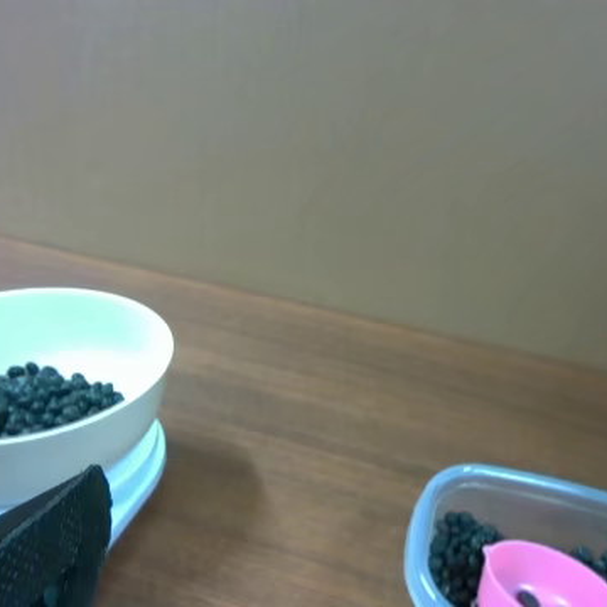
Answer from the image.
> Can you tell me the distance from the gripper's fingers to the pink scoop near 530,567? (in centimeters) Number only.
26.2
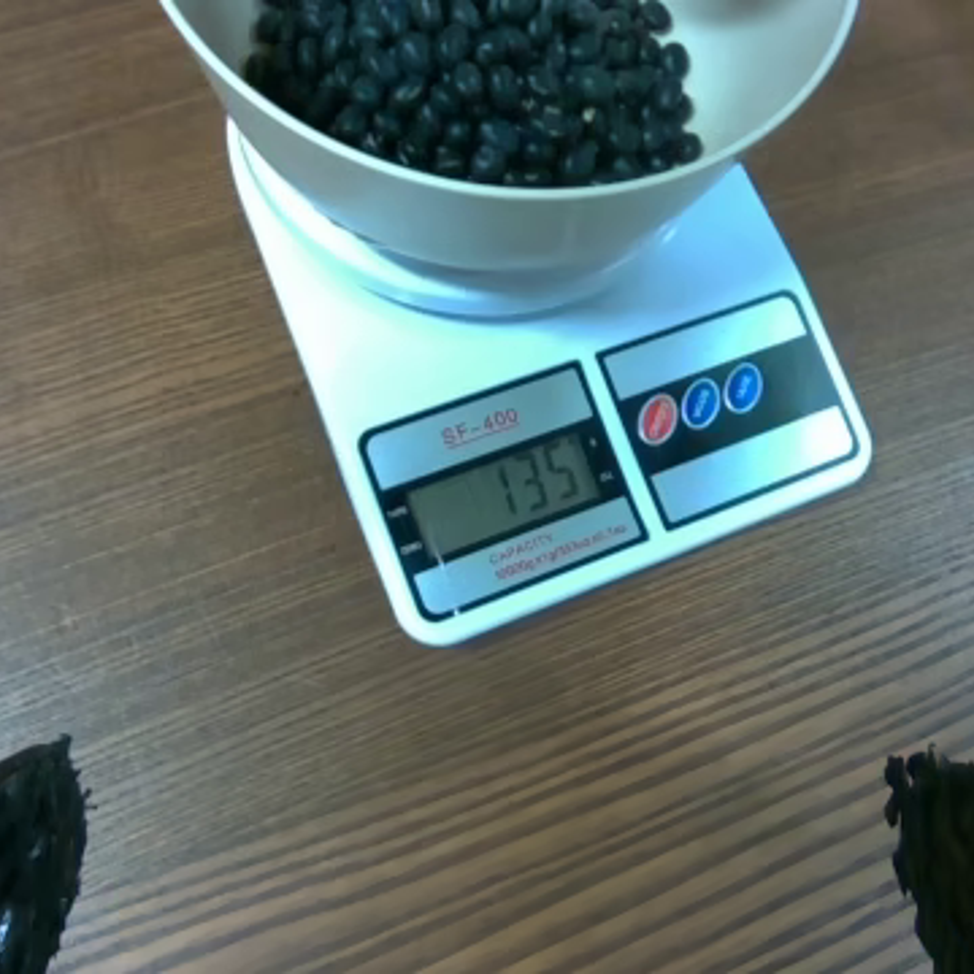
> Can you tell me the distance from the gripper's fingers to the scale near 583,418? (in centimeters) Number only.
16.7
